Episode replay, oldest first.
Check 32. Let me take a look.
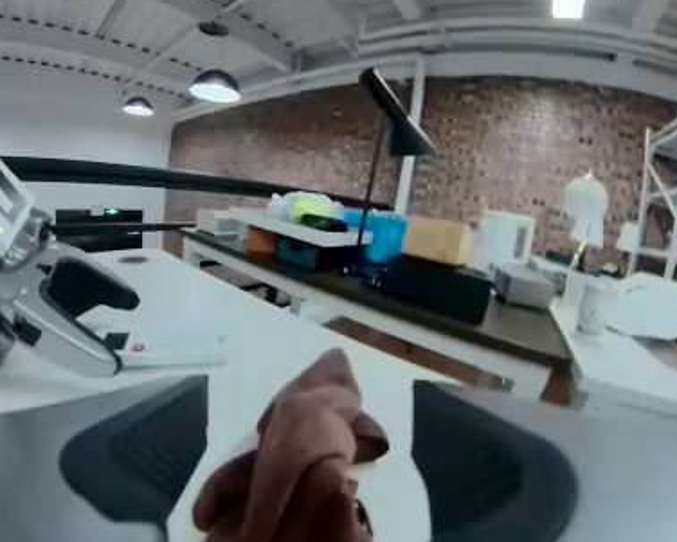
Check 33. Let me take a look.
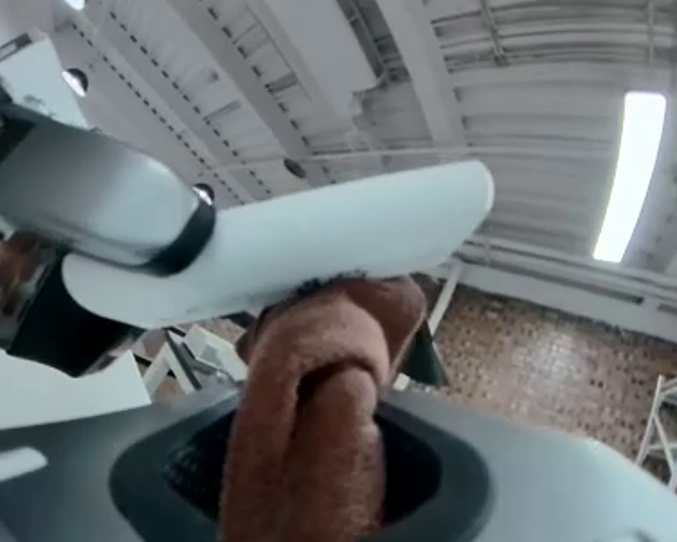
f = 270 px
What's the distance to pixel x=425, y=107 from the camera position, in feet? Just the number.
5
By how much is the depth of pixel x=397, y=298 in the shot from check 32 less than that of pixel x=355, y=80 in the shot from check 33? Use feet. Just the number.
4
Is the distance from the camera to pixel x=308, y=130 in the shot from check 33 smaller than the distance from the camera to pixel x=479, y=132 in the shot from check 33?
No
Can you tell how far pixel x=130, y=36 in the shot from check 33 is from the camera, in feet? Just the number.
8
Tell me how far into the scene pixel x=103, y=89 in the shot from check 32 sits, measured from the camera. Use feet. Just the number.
11
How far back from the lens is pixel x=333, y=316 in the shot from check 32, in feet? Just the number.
7
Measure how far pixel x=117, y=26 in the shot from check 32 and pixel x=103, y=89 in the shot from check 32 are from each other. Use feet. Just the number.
7
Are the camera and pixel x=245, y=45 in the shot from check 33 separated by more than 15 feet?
No
